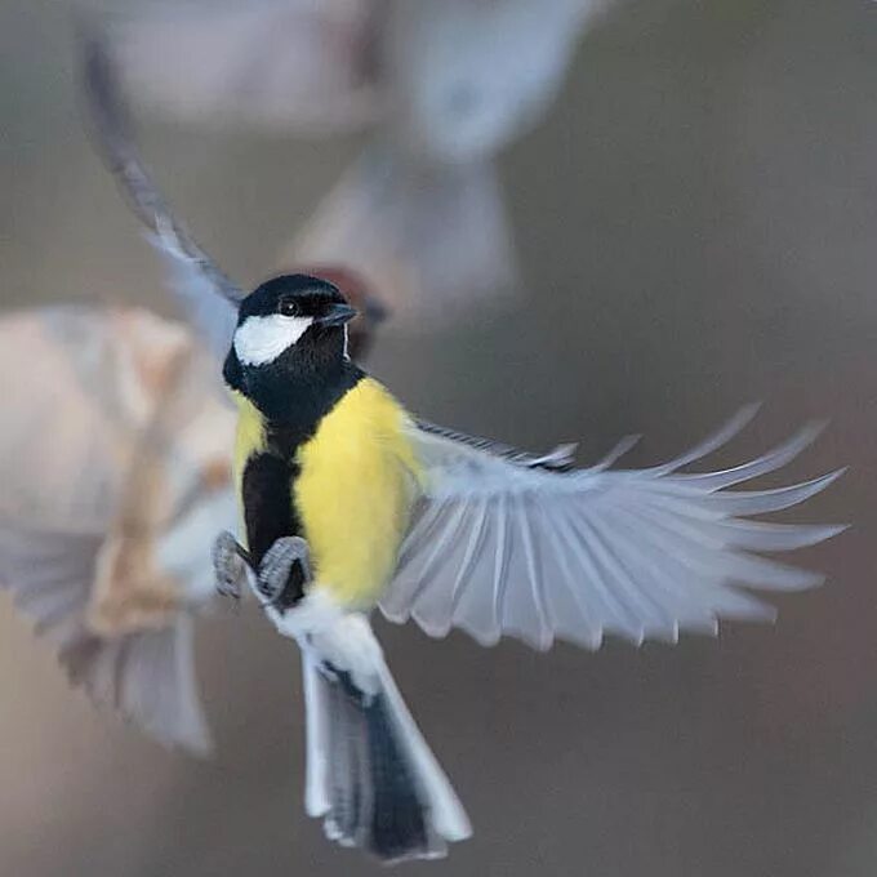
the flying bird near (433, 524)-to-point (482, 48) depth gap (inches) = 2.7
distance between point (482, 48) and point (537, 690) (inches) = 6.3
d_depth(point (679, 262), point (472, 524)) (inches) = 2.6
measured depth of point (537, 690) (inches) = 16.3
